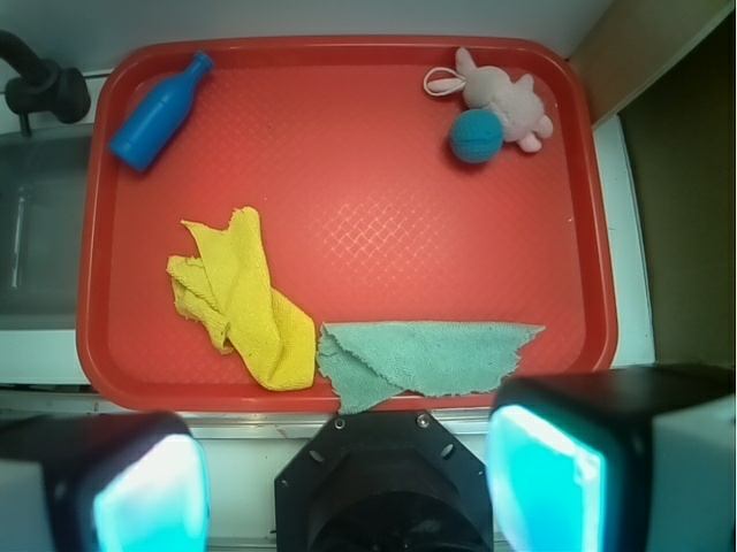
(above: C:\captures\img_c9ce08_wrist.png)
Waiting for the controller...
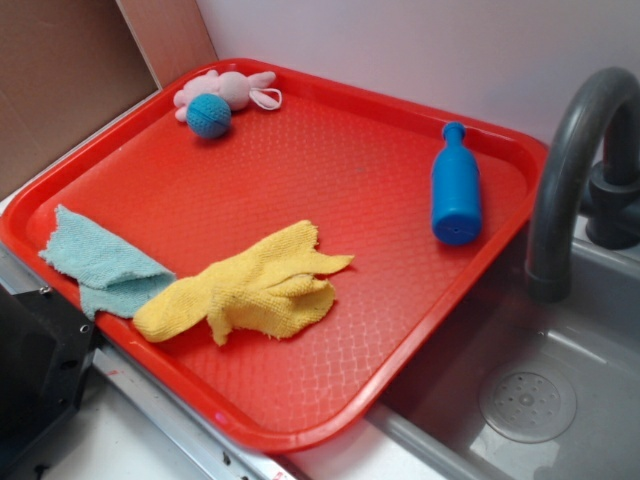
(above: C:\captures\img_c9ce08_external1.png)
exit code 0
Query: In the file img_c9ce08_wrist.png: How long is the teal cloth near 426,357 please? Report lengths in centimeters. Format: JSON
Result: {"value_cm": 15.1}
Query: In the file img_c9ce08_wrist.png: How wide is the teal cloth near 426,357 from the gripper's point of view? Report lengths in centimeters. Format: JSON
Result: {"value_cm": 5.4}
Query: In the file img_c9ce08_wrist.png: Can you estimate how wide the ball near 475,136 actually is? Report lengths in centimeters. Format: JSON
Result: {"value_cm": 4.0}
